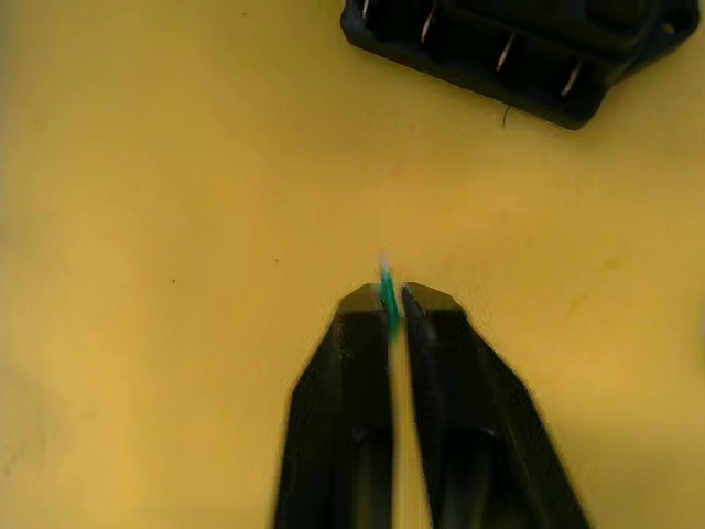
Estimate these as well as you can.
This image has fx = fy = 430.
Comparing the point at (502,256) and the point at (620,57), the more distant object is the point at (502,256).
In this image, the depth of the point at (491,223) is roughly 114 mm.
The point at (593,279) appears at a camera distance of 110 mm.
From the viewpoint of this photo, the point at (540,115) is 108 mm away.
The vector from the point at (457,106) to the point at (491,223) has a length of 33 mm.
